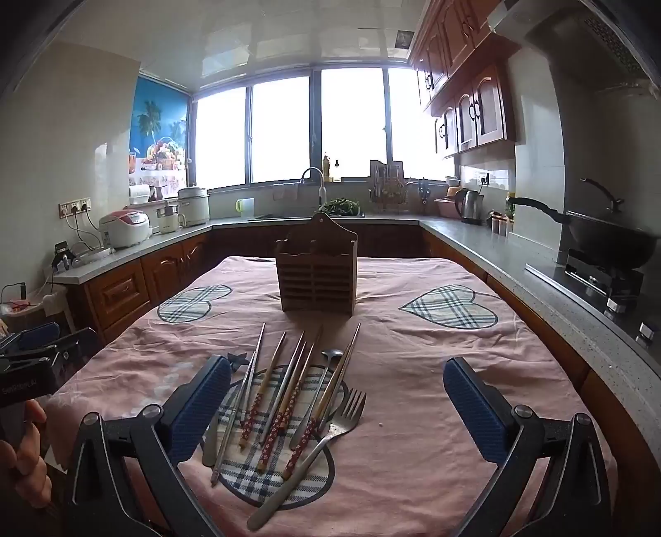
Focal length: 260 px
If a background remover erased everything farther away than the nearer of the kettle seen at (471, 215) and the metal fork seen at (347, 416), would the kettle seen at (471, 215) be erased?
Yes
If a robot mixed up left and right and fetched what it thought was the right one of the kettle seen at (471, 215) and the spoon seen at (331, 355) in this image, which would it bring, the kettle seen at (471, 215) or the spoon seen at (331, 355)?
The spoon
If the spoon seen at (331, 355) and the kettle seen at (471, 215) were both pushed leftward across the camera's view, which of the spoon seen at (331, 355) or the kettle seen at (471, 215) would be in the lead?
The spoon
